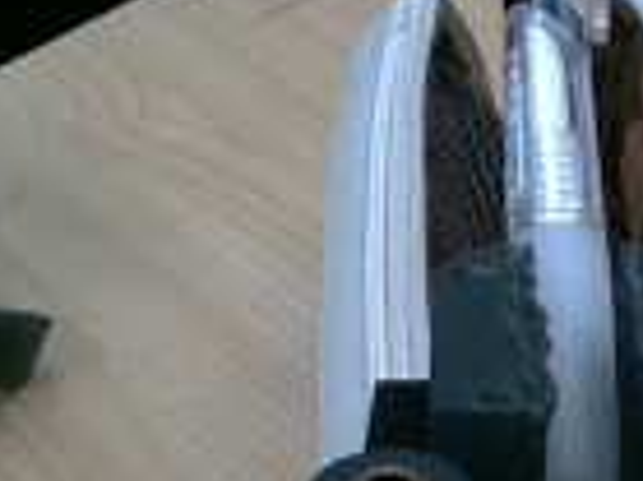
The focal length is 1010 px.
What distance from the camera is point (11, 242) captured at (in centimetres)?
38.7

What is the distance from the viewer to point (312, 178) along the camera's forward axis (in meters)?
0.370

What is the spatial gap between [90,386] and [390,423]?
24.9 centimetres

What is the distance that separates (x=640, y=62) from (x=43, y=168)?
0.273 m

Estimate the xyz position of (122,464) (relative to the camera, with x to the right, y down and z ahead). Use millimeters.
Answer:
(-54, 63, 294)

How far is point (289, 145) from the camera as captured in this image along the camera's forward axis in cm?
38.8

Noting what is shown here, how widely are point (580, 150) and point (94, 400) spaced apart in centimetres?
23.2

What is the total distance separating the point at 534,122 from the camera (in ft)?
0.390

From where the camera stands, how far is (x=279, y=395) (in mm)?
297

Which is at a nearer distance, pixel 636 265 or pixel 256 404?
pixel 636 265

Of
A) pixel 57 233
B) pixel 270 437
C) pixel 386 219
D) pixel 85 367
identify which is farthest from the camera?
pixel 57 233

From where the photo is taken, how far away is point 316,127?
0.392 meters

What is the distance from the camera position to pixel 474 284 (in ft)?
0.310

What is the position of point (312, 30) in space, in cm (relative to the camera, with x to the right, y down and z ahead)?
(-0.2, -9.1, 44.7)

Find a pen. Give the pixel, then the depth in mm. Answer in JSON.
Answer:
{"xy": [552, 62], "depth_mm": 128}

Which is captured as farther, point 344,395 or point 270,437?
point 270,437

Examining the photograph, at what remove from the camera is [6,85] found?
47.3cm

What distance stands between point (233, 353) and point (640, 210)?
155 millimetres
